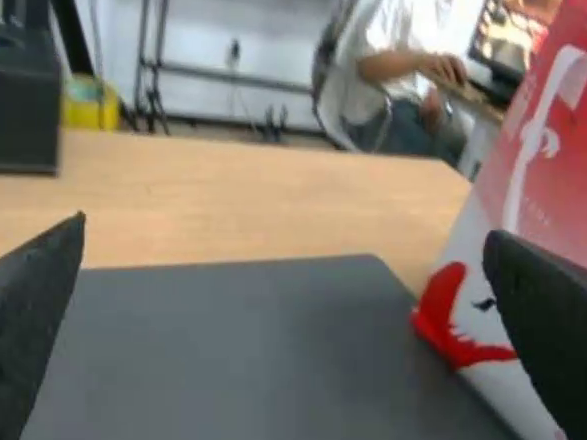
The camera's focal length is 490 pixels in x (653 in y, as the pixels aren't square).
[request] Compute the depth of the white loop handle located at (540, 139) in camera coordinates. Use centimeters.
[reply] ~36.9 cm
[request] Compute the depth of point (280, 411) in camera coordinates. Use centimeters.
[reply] ~38.2 cm
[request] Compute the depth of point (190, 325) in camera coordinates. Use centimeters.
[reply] ~41.8 cm
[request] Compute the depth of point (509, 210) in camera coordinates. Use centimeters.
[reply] ~39.7 cm
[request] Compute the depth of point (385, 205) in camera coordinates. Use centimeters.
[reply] ~77.3 cm
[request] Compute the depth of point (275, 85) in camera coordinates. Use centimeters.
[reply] ~320.7 cm
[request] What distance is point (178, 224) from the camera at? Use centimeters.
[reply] ~53.4 cm
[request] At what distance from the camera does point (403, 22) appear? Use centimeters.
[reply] ~200.1 cm
